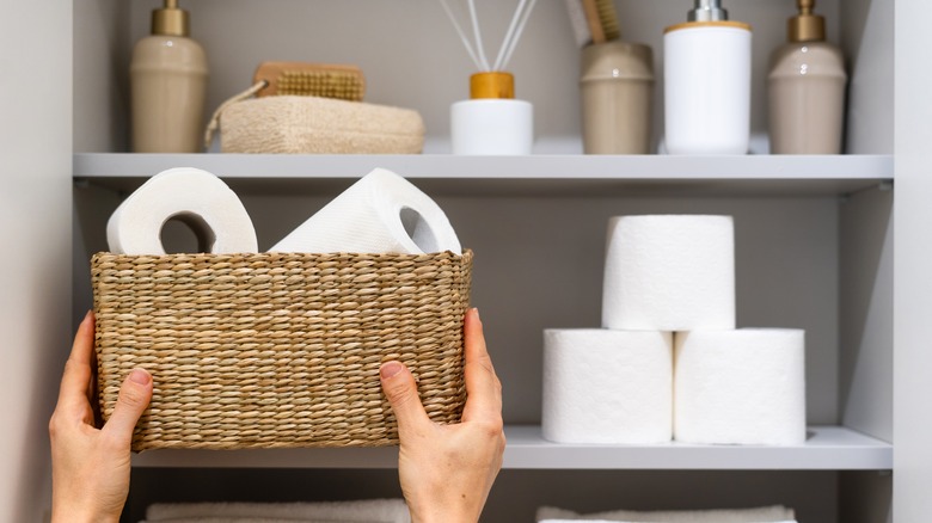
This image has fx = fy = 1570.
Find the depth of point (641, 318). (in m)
1.26
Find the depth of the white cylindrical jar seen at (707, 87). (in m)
1.29
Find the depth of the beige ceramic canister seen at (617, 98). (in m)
1.34
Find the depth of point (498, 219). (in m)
1.43
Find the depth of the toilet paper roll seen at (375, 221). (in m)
1.13
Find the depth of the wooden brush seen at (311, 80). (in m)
1.31
